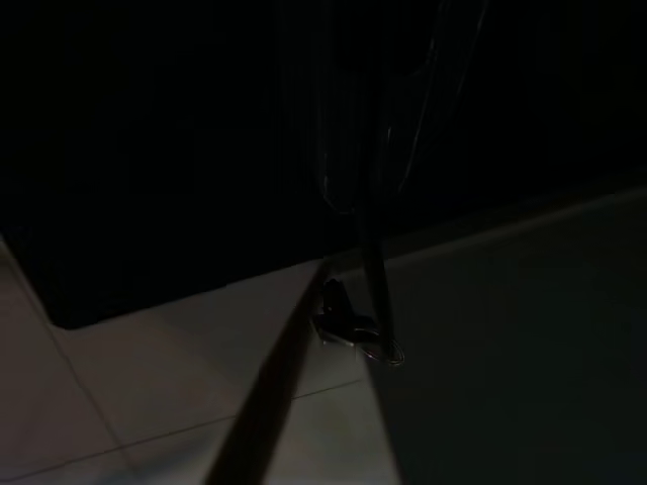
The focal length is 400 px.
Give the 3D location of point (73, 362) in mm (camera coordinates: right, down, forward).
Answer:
(-501, 222, 795)

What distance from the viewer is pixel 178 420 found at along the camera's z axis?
2.804 feet

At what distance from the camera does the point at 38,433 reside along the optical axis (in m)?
0.863

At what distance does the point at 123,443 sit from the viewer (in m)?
0.878

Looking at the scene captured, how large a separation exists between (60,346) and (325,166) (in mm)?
894

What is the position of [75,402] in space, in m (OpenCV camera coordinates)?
(-0.520, 0.317, 0.833)

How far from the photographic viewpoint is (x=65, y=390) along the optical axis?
2.695 feet

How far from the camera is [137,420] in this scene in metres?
0.855

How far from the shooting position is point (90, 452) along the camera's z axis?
0.887 meters

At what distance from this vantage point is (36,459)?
2.926 feet

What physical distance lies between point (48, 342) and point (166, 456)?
35.7 cm

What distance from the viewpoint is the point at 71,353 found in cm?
78.7

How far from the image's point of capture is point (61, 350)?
78.4 centimetres

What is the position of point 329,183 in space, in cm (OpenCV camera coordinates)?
(0.1, -1.4, 8.4)
